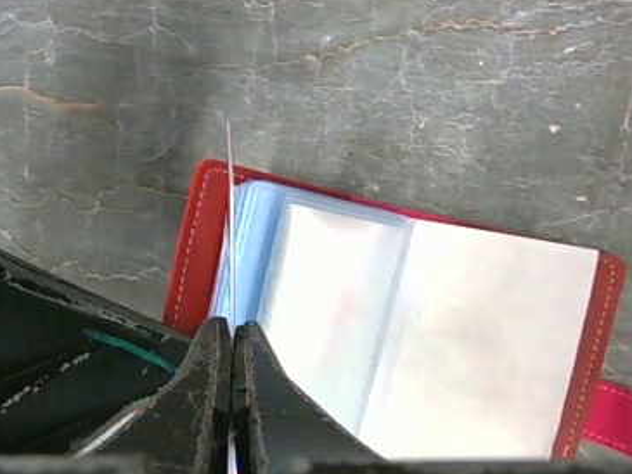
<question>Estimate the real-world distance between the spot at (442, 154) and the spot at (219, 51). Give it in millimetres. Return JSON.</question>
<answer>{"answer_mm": 92}</answer>
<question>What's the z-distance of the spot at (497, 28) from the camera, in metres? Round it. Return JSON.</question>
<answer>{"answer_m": 0.25}</answer>
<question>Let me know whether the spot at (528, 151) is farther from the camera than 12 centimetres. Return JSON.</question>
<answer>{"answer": true}</answer>
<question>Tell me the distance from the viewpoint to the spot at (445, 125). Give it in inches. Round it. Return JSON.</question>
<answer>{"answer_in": 10}</answer>
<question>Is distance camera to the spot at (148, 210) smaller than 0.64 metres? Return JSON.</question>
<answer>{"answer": true}</answer>
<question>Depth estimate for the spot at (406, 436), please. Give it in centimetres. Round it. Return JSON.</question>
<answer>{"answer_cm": 24}</answer>
